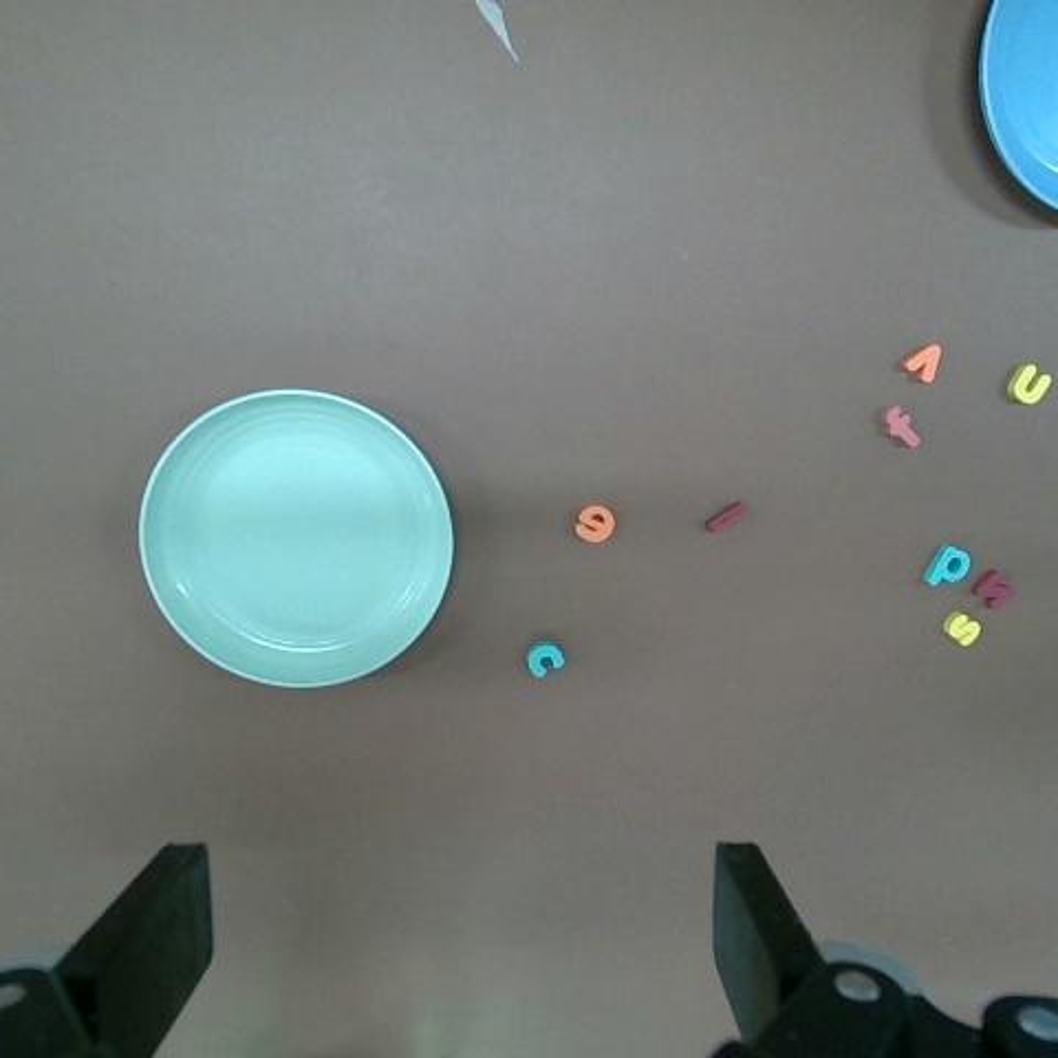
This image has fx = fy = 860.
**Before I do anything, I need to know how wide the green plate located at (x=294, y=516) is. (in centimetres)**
About 19.9 cm.

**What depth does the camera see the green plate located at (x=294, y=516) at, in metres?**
About 0.567 m.

